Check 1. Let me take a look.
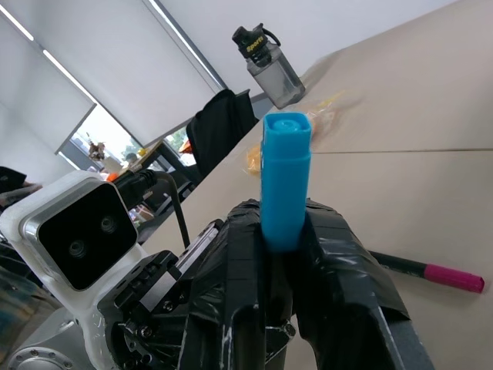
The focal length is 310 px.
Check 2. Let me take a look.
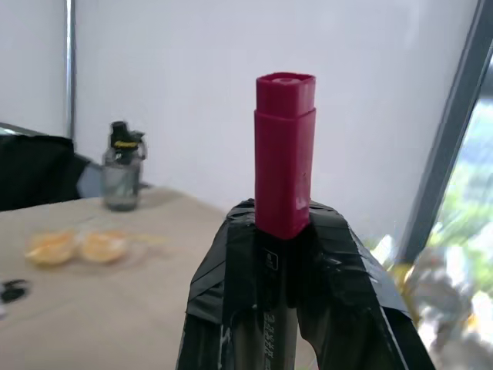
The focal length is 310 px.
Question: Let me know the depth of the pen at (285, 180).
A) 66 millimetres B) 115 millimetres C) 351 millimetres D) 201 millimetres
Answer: A

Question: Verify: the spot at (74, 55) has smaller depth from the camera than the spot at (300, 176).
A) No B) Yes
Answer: A

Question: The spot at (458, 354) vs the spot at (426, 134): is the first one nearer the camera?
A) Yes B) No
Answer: A

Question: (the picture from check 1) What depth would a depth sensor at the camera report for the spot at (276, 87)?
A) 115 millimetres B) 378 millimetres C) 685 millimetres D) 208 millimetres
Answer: C

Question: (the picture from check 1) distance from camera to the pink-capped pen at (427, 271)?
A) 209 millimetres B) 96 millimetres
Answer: A

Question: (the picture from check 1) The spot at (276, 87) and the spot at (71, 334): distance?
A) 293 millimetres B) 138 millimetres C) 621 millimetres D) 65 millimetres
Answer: C

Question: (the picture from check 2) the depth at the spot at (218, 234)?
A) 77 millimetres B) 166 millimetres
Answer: A

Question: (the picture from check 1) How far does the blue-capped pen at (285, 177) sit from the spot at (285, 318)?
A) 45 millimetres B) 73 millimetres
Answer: A

